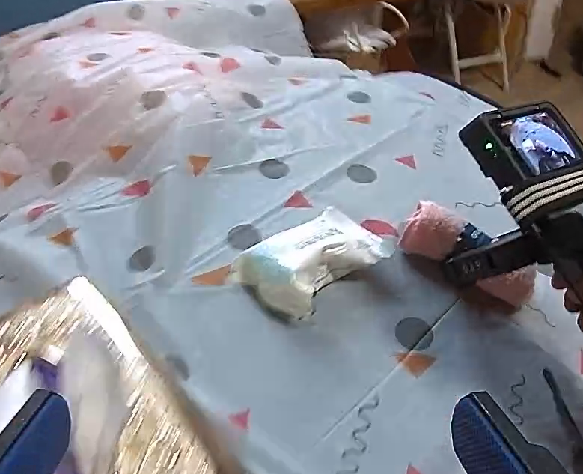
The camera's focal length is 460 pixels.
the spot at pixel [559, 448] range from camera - 27.2 centimeters
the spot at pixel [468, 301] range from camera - 37.3 centimeters
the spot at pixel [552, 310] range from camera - 36.5 centimeters
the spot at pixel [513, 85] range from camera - 187.7 centimeters
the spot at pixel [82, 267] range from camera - 38.1 centimeters
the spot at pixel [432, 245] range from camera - 38.9 centimeters
